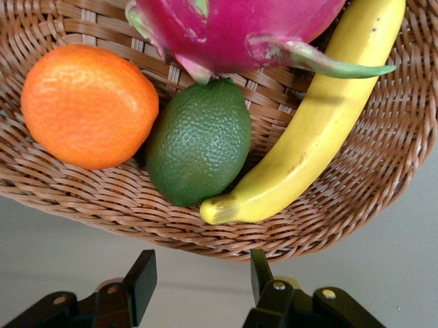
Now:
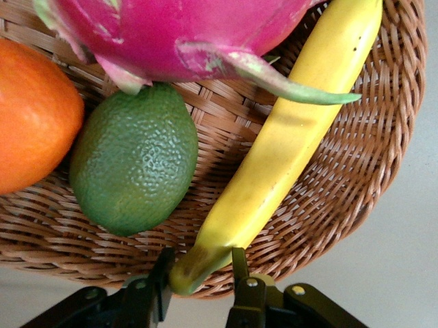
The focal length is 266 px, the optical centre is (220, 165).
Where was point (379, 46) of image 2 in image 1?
[409, 29]
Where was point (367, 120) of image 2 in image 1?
[401, 99]
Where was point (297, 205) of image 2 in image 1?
[338, 181]
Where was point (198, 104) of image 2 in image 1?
[246, 95]
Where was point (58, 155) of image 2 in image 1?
[145, 136]
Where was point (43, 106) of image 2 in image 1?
[139, 96]
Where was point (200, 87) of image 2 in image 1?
[247, 80]
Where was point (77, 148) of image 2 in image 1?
[157, 132]
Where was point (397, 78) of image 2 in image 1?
[428, 56]
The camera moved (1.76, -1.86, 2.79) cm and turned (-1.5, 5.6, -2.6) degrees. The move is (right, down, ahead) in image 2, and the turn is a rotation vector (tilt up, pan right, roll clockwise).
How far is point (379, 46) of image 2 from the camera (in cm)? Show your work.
In image 1: (409, 29)
Lens distortion: small
With the camera's turn undone = (409, 29) rotated by (1.5, -5.6, 2.6) degrees = (380, 37)
Shift in y = 37 − 46 = -9 px, too small to triangulate
Depth ≈ 16.5 cm
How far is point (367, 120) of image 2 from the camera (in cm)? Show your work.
In image 1: (401, 99)
Lens distortion: small
With the camera's turn undone = (401, 99) rotated by (1.5, -5.6, 2.6) degrees = (369, 103)
Shift in y = 103 − 120 = -17 px
Pixels from centre = 103 − 165 = -62 px
Depth = (focal length × move down − pixels from centre × move ahead) ÷ shift = (266 × (-1.86) − (-62) × 2.79) ÷ (-17) = (-494.76 − (-172.98)) ÷ (-17) = -321.78 ÷ (-17) = 18.9 cm
